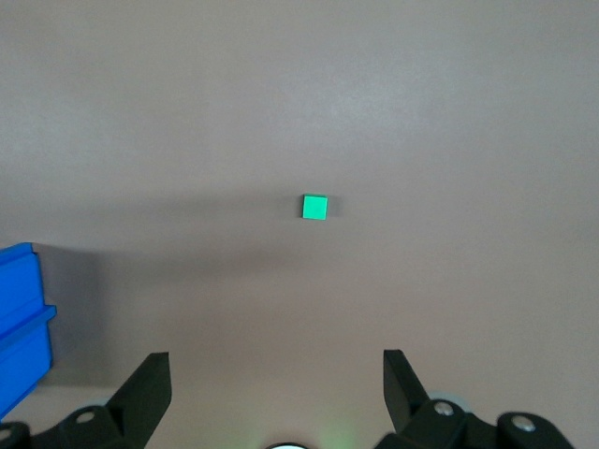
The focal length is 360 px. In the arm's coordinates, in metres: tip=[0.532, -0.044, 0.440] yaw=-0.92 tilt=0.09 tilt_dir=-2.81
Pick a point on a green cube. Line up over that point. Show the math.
Green cube: at (314, 203)
Where the gripper would land: (300, 207)
Gap right in the picture: about 0.023 m
Gap up in the picture: about 0.011 m
Picture right, in the arm's axes = (cos(yaw), sin(yaw)) = (cos(-0.92), sin(-0.92)) = (0.606, -0.796)
Picture up, in the arm's axes = (-sin(yaw), cos(yaw)) = (0.796, 0.606)
Move = gap right * picture right + gap up * picture up = 0.023 * (0.606, -0.796) + 0.011 * (0.796, 0.606) = (0.023, -0.012) m
Target = tip + move = (0.532, -0.044) + (0.023, -0.012) = (0.555, -0.056) m
Distance to move = sqrt(0.023^2 + (-0.012)^2) = 0.026 m
Lined up already (within 0.02 m)? 0.026 >= 0.02, so no
